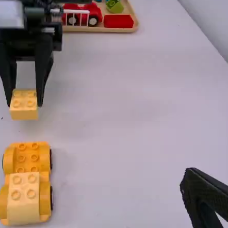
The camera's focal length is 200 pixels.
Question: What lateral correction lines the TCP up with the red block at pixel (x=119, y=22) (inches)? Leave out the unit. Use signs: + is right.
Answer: 2.9

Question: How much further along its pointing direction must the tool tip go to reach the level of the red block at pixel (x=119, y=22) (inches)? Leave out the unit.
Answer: 17.0

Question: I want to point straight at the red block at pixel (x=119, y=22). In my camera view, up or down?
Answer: up

